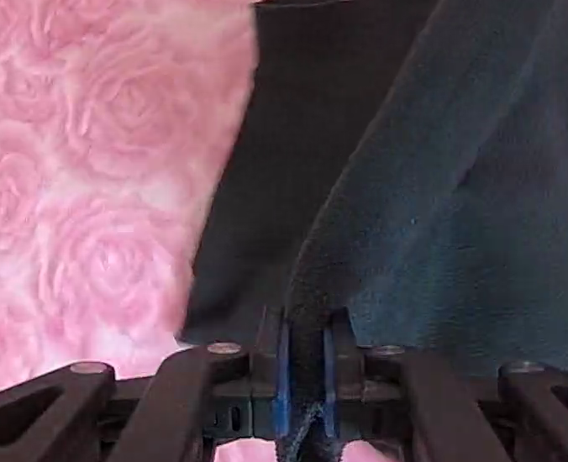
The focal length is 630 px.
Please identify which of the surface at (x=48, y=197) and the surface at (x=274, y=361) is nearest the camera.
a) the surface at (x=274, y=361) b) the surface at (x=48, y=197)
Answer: a)
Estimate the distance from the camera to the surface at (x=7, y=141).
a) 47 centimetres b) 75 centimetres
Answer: a)
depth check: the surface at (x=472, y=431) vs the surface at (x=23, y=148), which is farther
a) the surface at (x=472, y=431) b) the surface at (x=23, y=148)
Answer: b)
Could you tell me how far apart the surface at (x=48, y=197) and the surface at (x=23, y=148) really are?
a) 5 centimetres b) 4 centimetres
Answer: a)
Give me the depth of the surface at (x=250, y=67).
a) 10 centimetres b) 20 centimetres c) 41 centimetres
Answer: c)
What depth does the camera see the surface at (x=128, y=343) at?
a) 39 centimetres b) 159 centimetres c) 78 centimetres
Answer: a)
